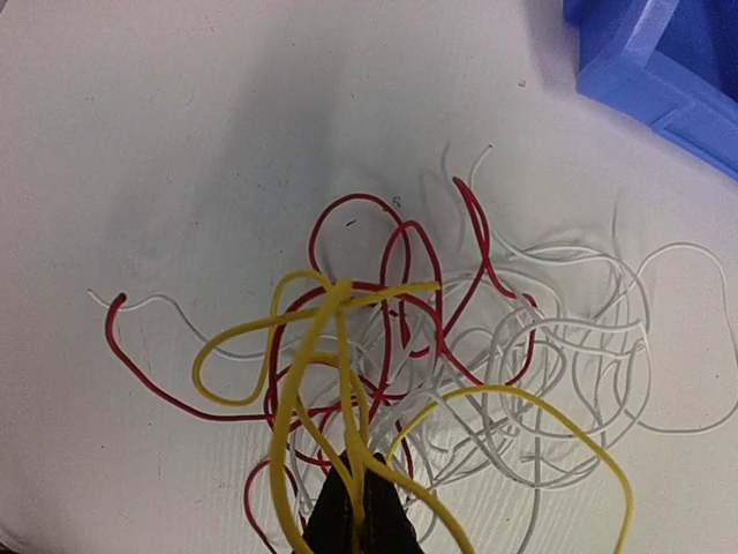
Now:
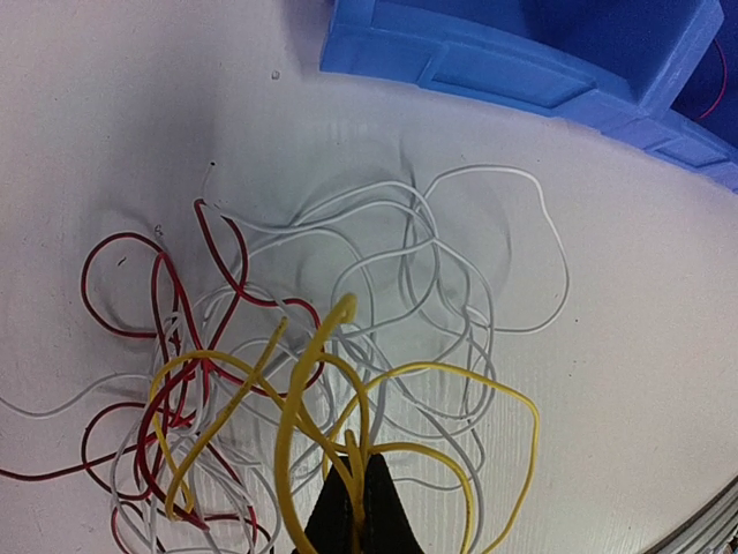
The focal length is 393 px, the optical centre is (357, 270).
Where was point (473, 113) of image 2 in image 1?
[674, 162]
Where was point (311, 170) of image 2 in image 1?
[547, 180]
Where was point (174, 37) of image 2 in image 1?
[425, 17]
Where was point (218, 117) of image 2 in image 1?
[468, 106]
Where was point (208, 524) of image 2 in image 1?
hidden
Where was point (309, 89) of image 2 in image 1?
[550, 103]
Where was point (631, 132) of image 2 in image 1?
out of view
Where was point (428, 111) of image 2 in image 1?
[642, 151]
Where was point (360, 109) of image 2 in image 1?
[590, 134]
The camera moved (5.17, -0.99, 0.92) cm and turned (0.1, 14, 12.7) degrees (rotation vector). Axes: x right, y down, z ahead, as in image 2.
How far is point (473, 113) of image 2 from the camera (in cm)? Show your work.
In image 1: (674, 162)
Lens distortion: too large to triangulate
Depth ≈ 18.2 cm
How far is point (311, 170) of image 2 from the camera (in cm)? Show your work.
In image 1: (547, 180)
Lens distortion: too large to triangulate
Depth ≈ 16.0 cm
